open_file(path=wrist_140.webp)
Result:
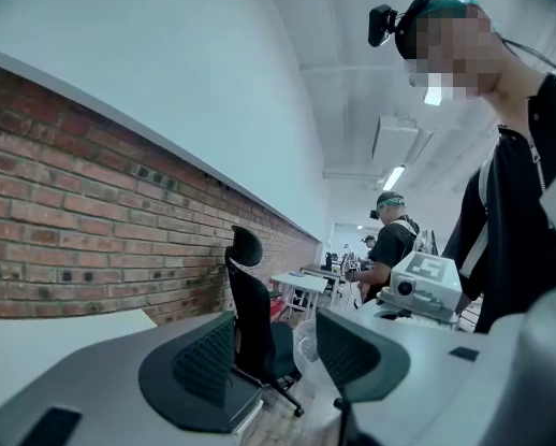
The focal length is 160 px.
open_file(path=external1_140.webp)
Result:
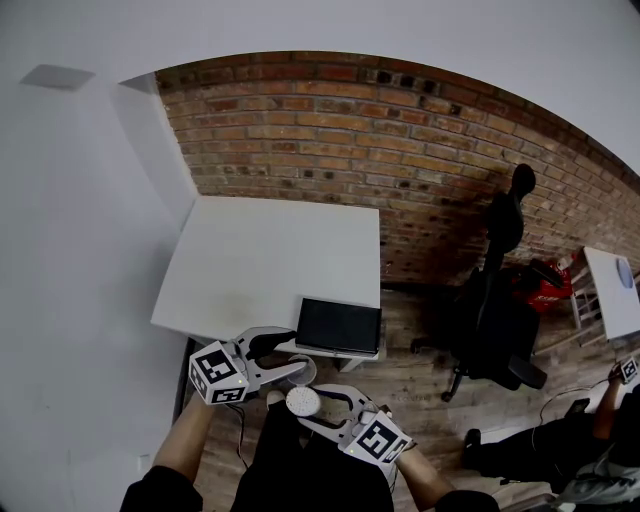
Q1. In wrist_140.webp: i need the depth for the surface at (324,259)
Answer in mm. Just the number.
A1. 4949

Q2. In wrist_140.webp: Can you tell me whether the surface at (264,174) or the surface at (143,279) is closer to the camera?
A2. surface at (143,279)

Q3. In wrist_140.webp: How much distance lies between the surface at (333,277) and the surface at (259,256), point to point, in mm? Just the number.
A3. 2835

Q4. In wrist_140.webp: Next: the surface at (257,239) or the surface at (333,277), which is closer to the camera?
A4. surface at (257,239)

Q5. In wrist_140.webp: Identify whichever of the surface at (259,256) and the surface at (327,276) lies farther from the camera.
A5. surface at (327,276)

